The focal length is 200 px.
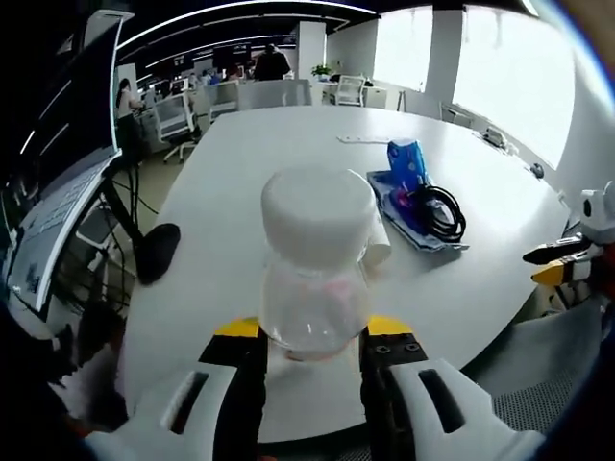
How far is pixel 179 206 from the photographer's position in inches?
12.52

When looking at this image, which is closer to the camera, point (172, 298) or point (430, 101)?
point (172, 298)

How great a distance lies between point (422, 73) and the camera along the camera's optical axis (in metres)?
2.26

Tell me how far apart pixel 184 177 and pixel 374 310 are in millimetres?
467

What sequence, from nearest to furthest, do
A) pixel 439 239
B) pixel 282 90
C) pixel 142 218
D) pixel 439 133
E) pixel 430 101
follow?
pixel 439 239 < pixel 439 133 < pixel 282 90 < pixel 430 101 < pixel 142 218

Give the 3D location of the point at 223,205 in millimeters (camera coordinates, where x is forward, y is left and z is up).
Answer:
(320, 152, 41)

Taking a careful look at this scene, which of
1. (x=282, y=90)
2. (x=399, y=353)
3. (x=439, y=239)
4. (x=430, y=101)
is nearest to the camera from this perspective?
(x=399, y=353)

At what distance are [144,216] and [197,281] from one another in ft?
6.33

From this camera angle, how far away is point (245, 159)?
1.452ft

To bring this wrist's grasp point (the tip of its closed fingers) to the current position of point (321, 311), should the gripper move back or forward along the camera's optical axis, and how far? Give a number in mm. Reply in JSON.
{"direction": "back", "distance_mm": 43}

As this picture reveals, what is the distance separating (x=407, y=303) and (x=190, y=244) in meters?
0.30

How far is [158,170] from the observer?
207.7cm

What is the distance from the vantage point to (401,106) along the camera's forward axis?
8.529 ft

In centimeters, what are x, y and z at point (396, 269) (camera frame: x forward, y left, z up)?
(23.9, -10.5, -5.1)

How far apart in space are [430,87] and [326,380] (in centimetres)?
362.3

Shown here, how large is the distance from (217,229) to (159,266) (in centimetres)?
10.6

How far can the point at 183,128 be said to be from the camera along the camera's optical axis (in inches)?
76.49

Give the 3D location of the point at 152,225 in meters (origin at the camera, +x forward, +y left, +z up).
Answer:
(1.368, 1.409, 0.033)

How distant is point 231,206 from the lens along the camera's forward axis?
1.041 feet

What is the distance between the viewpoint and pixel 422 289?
0.713 ft

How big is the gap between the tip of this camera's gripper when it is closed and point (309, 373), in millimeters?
87

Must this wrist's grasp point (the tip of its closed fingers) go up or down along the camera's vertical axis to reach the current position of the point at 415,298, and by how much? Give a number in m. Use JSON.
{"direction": "down", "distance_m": 0.031}

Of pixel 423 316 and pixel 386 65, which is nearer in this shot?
pixel 423 316

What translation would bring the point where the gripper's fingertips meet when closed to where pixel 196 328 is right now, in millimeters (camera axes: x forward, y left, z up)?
(48, 123, -57)

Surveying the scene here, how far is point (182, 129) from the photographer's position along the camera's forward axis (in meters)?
1.94

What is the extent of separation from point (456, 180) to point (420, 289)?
1.293 ft

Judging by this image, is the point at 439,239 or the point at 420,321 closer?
the point at 420,321
